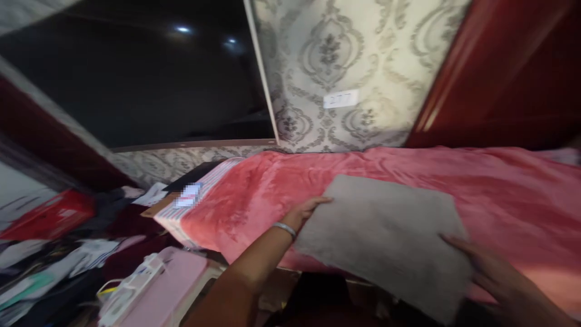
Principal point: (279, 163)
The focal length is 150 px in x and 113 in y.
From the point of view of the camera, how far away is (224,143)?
32.23 inches

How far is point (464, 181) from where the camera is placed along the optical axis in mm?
471

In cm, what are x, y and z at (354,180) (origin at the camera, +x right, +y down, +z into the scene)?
(25.3, 7.5, 49.2)

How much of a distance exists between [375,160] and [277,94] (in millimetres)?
583

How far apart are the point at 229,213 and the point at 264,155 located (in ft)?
1.402

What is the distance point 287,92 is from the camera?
2.073 feet

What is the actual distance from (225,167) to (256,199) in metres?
0.417

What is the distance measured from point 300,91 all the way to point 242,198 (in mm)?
620

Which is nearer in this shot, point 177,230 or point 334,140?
point 177,230

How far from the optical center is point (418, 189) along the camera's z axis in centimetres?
42.6

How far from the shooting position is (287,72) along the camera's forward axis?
0.582 m

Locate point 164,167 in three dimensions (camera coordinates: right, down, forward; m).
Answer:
(-0.967, 0.039, 1.225)

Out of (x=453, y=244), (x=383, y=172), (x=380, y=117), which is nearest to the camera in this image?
(x=453, y=244)

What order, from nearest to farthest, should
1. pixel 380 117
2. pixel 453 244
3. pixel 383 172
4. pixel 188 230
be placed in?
pixel 453 244 < pixel 188 230 < pixel 383 172 < pixel 380 117

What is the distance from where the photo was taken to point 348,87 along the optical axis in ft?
1.905

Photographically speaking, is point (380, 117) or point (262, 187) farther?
point (380, 117)

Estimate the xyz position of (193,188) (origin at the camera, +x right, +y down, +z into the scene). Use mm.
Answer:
(-405, 152, 685)

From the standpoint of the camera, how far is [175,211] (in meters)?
0.553

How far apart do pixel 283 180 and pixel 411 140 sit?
648mm

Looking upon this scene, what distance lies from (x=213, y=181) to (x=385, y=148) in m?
0.874

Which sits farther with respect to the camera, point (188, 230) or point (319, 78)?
point (319, 78)

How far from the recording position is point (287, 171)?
665 millimetres

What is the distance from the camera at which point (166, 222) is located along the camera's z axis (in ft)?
1.801
